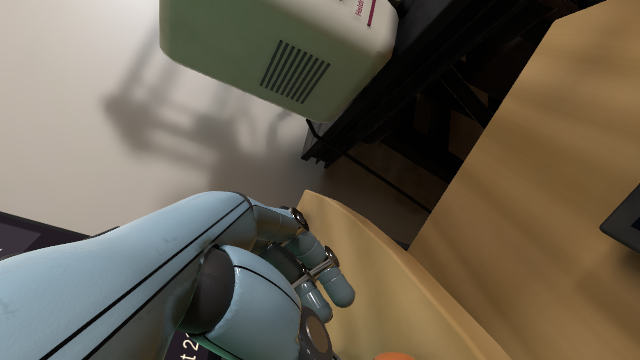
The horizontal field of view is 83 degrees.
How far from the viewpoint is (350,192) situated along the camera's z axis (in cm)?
85.6

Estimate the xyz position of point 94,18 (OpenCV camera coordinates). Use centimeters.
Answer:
(-46.6, -33.4, 74.2)

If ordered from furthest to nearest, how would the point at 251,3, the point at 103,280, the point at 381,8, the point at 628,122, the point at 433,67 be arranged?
the point at 433,67 > the point at 381,8 > the point at 251,3 > the point at 628,122 > the point at 103,280

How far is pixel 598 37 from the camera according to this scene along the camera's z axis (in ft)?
0.98

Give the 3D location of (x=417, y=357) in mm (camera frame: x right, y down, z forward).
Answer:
(59, 107, 216)

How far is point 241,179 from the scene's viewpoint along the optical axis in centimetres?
75.9

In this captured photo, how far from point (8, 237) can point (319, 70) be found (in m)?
0.45

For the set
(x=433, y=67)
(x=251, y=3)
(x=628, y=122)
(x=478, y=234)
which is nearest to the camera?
(x=628, y=122)

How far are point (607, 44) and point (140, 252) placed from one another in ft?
1.20

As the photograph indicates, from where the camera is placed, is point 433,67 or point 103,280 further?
point 433,67

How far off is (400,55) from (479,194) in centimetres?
21.3

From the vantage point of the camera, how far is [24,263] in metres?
0.06

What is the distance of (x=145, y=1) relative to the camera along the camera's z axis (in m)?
0.80

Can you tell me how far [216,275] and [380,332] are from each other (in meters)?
0.19

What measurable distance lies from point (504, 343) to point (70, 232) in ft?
1.79

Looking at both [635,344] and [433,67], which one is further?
[433,67]

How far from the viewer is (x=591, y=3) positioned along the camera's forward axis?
78.2cm

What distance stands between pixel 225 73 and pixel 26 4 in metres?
0.51

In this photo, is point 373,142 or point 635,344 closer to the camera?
point 635,344

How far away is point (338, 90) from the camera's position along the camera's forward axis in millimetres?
490

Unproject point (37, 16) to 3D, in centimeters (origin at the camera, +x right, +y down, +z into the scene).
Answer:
(-55.0, -31.8, 69.9)

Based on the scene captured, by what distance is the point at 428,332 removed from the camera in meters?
0.21

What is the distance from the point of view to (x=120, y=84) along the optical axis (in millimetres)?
721
